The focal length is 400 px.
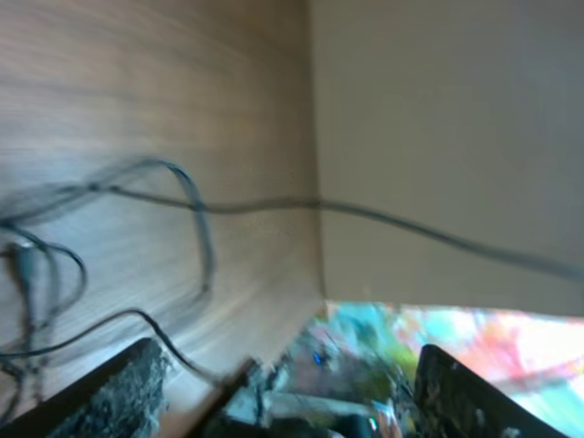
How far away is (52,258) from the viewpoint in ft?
1.050

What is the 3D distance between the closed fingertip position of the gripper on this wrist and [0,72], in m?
0.313

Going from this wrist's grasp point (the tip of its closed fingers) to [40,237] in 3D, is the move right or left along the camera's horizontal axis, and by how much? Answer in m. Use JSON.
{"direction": "left", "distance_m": 0.198}

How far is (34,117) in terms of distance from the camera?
0.304 metres

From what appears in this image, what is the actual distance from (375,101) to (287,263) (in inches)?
15.41

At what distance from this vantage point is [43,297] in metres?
0.313

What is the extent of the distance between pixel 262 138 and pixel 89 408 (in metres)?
0.618

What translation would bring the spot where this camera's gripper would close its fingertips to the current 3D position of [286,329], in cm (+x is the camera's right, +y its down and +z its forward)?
(-1.0, 17.9, 66.9)

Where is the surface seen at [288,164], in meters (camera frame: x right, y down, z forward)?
(-0.006, -0.104, 0.763)

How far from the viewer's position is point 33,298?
0.306 m

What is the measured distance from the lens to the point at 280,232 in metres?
0.733

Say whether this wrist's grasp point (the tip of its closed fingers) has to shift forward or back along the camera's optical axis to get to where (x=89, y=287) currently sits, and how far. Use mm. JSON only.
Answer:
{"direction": "forward", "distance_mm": 257}

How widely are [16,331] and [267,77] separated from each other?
20.55 inches

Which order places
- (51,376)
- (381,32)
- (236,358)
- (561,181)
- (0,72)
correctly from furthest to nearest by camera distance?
(381,32), (561,181), (236,358), (51,376), (0,72)

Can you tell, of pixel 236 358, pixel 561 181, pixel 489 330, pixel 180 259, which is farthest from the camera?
pixel 489 330

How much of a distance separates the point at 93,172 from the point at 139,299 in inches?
5.46

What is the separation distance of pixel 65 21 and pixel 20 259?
0.651 feet

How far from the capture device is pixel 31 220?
11.93 inches

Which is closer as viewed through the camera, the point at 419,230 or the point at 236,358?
the point at 236,358

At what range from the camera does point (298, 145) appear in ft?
2.650

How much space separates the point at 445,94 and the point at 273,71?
355 millimetres

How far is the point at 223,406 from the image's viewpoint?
1.744 feet

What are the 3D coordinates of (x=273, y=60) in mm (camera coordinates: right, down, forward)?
(-33, -276, 686)

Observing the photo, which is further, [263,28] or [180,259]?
[263,28]

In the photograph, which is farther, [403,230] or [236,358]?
[403,230]

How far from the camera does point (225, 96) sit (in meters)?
0.554

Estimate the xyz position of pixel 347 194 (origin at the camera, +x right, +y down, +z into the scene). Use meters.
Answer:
(0.127, -0.057, 0.907)
